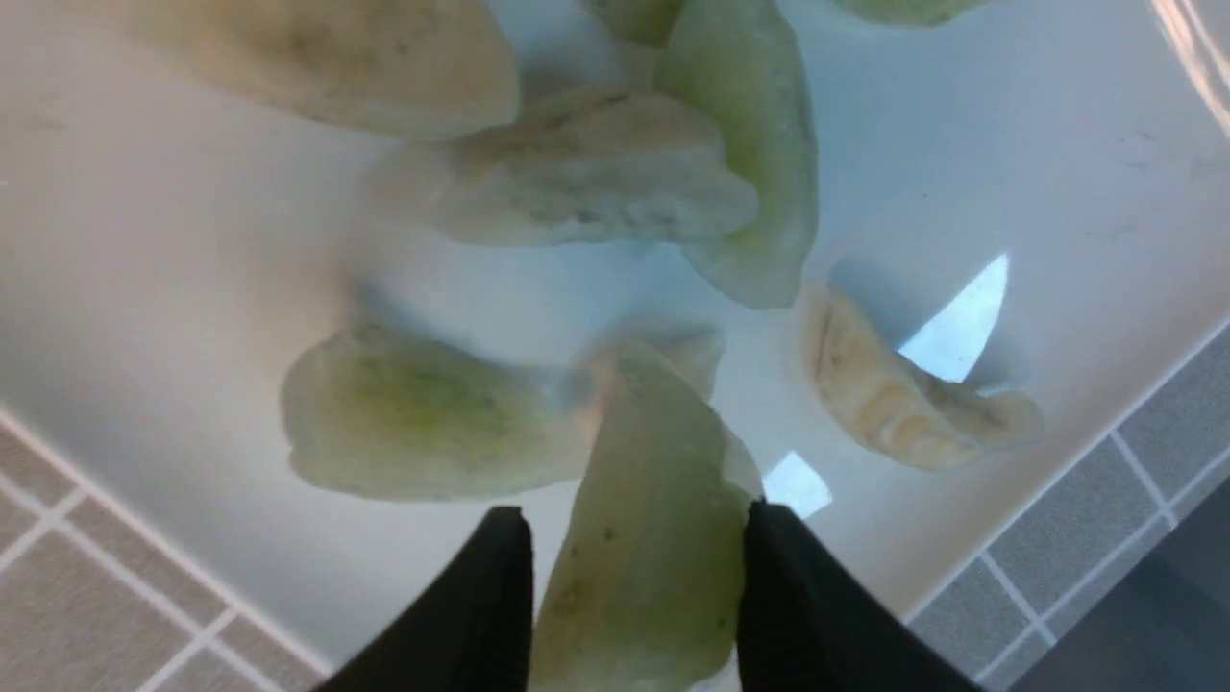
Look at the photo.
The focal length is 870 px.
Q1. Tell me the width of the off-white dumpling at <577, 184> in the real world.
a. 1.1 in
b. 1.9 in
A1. a

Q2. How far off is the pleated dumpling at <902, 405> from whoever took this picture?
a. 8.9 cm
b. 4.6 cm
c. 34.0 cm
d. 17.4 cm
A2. d

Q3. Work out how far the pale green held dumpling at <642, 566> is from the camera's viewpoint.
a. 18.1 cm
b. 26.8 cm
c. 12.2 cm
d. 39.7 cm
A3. c

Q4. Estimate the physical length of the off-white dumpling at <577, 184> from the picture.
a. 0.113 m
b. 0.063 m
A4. b

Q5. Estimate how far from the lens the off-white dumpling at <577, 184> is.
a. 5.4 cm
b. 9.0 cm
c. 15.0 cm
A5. c

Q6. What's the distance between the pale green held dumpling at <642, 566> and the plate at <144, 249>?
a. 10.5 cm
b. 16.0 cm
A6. a

